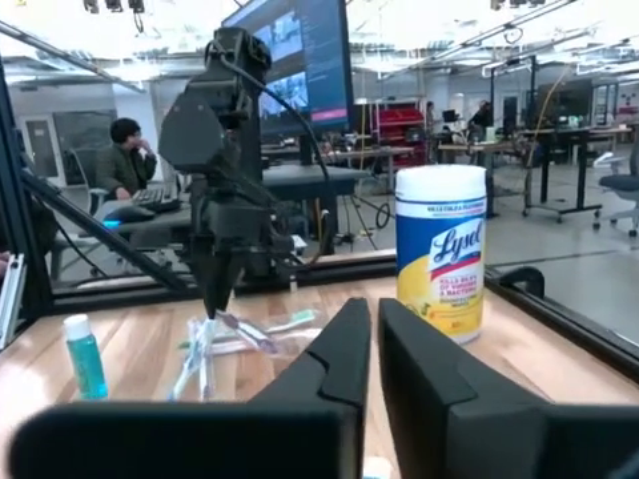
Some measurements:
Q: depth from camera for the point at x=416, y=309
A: Depth: 53cm.
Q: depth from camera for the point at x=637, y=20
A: Depth: 496cm.
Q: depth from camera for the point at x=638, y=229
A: Depth: 427cm.
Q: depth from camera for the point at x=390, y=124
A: Depth: 522cm.
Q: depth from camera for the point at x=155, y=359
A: Depth: 55cm.
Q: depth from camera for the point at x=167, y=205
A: Depth: 124cm.
